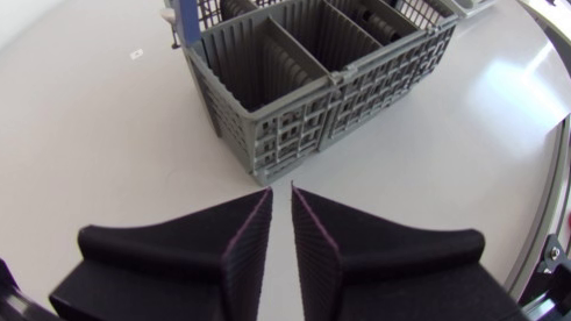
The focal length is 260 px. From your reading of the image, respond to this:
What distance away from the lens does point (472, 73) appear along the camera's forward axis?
306mm

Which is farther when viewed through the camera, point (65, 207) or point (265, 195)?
point (65, 207)

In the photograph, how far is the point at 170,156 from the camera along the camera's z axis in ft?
0.781

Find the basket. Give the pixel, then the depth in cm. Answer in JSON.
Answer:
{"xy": [327, 109], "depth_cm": 17.0}

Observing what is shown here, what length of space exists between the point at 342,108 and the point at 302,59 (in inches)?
1.82

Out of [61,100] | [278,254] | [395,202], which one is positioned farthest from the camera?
[61,100]

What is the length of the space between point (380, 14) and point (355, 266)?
22.4 centimetres

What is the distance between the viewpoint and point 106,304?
3.3cm

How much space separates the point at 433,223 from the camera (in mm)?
221

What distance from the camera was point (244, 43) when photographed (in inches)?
7.03

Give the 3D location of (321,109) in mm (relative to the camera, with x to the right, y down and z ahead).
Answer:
(23, -32, 165)

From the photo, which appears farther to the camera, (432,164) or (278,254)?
(432,164)

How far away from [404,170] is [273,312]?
0.578 feet

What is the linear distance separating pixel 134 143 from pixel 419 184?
0.290 meters

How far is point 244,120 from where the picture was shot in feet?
0.453

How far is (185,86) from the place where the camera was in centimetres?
27.2

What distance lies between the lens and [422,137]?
0.846 feet

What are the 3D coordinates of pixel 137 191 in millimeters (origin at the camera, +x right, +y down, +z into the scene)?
(-139, 33, 221)
